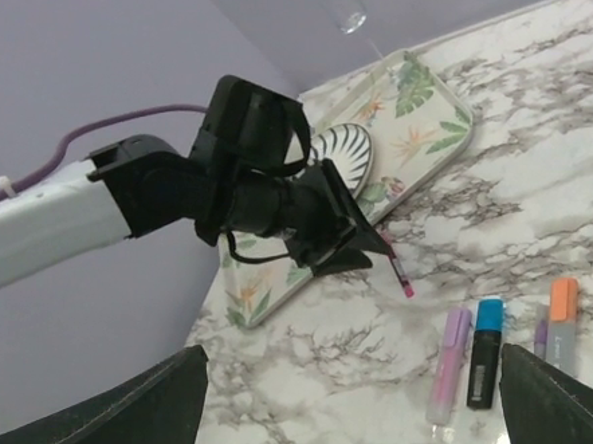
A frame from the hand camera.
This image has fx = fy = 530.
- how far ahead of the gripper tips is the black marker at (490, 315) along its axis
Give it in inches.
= 8.8
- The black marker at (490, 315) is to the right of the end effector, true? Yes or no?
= Yes
